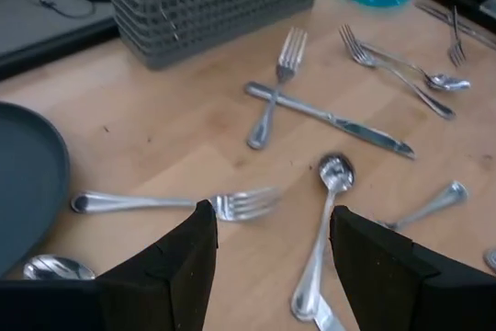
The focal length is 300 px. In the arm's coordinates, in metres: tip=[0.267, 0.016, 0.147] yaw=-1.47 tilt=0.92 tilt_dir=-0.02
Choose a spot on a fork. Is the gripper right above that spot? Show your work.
Fork: at (293, 49)
Where the gripper would land: (227, 293)
Error right in the picture ≈ 0.081 m
Error up in the picture ≈ 0.318 m
Picture right, in the arm's axes = (cos(yaw), sin(yaw)) = (cos(-1.47), sin(-1.47)) = (0.101, -0.995)
Picture up, in the arm's axes = (-sin(yaw), cos(yaw)) = (0.995, 0.101)
Move = error right · picture right + error up · picture up = 0.081 · (0.101, -0.995) + 0.318 · (0.995, 0.101) = (0.325, -0.048) m
Target = tip + move = (0.267, 0.016) + (0.325, -0.048) = (0.592, -0.032) m
Length of the move = √(0.325² + (-0.048)²) = 0.329 m
Lined up (within 0.02 m)? 0.329 ≥ 0.02, so no
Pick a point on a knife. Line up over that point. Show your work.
Knife: at (373, 136)
Where the gripper would land: (227, 293)
Error right in the picture ≈ 0.163 m
Error up in the picture ≈ 0.172 m
Picture right, in the arm's axes = (cos(yaw), sin(yaw)) = (cos(-1.47), sin(-1.47)) = (0.101, -0.995)
Picture up, in the arm's axes = (-sin(yaw), cos(yaw)) = (0.995, 0.101)
Move = error right · picture right + error up · picture up = 0.163 · (0.101, -0.995) + 0.172 · (0.995, 0.101) = (0.188, -0.145) m
Target = tip + move = (0.267, 0.016) + (0.188, -0.145) = (0.455, -0.129) m
Length of the move = √(0.188² + (-0.145)²) = 0.237 m
Lined up before the move (within 0.02 m)? 0.237 ≥ 0.02, so no
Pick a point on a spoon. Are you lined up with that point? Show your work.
Spoon: at (49, 267)
Where the gripper would land: (227, 293)
Error right in the picture ≈ -0.135 m
Error up in the picture ≈ 0.013 m
Picture right, in the arm's axes = (cos(yaw), sin(yaw)) = (cos(-1.47), sin(-1.47)) = (0.101, -0.995)
Picture up, in the arm's axes = (-sin(yaw), cos(yaw)) = (0.995, 0.101)
Move = error right · picture right + error up · picture up = -0.135 · (0.101, -0.995) + 0.013 · (0.995, 0.101) = (-0.001, 0.136) m
Target = tip + move = (0.267, 0.016) + (-0.001, 0.136) = (0.266, 0.152) m
Length of the move = √((-0.001)² + 0.136²) = 0.136 m
Lined up (within 0.02 m)? 0.136 ≥ 0.02, so no
